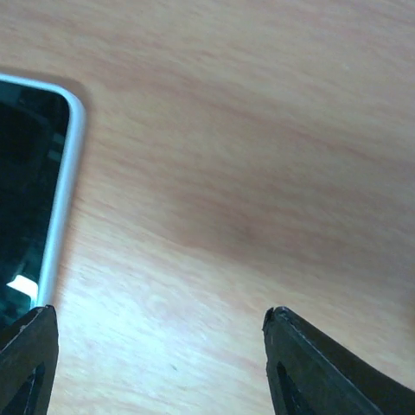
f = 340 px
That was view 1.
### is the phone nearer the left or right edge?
Left.

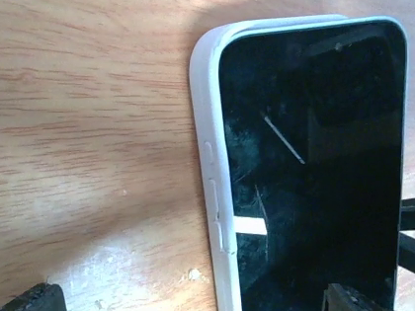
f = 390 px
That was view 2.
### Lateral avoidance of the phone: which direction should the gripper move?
Left.

